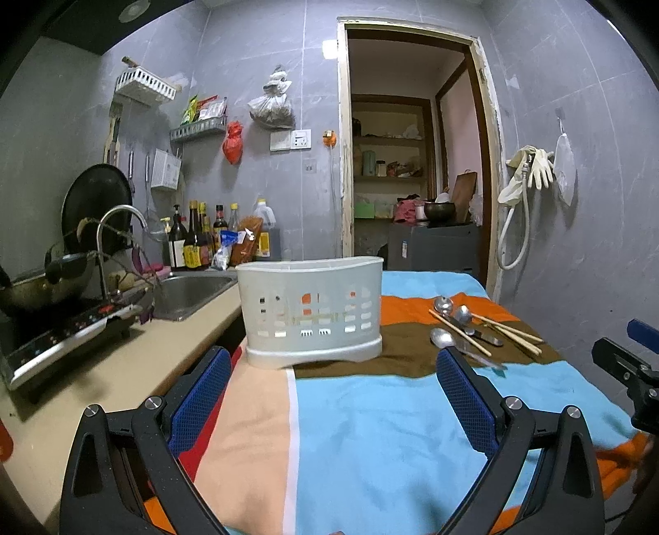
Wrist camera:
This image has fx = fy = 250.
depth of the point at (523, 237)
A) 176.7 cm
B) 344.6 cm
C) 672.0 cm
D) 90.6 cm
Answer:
D)
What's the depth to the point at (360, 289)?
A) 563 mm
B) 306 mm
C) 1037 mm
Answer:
B)
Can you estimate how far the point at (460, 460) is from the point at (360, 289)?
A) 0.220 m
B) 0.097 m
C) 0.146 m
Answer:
A)
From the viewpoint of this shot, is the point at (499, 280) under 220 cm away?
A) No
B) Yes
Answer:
B)
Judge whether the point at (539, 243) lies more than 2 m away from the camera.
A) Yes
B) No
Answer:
B)
